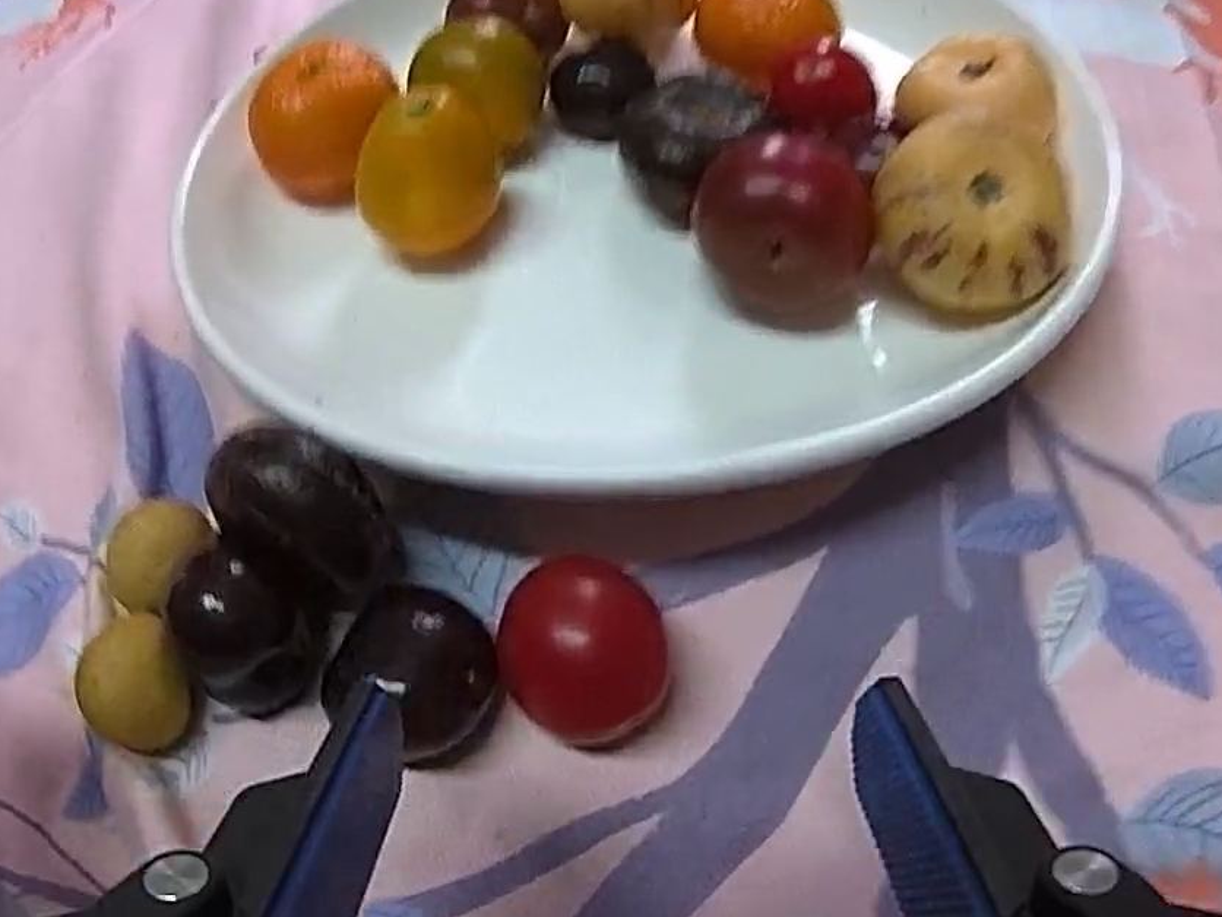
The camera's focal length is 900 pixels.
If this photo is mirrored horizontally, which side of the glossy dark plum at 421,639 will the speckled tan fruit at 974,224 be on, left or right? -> Left
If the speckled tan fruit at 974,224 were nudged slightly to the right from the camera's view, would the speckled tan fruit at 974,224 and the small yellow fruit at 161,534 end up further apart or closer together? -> Further apart
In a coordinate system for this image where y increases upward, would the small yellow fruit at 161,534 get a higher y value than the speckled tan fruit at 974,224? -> No
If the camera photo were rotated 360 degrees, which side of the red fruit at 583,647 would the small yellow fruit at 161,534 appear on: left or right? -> Left
